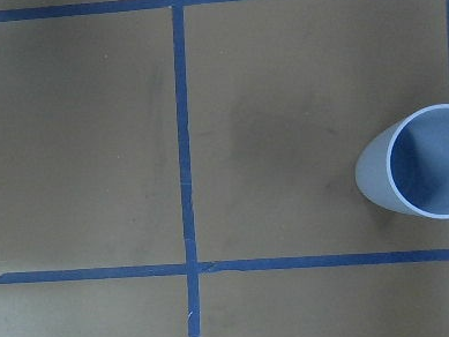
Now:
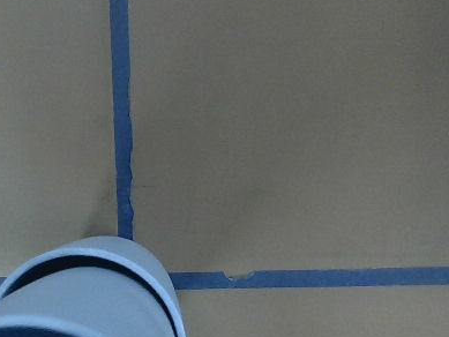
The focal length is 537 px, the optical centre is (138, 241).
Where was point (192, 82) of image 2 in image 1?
out of view
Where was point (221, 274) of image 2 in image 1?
out of view
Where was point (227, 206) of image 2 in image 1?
out of view
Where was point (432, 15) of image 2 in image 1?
[91, 124]
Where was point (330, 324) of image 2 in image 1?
[48, 304]
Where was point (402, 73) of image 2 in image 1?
[77, 156]
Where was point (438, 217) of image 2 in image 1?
[103, 238]
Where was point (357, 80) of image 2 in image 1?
[53, 160]
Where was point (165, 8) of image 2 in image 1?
out of view
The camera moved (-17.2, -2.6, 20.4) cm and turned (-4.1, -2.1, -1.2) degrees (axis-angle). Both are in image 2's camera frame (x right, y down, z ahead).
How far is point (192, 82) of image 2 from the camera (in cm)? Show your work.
Same point in image 1: out of view, so can't triangulate
Depth by eye ≈ 28.8 cm
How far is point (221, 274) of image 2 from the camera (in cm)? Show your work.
Same point in image 1: out of view, so can't triangulate
Depth by eye ≈ 29.9 cm
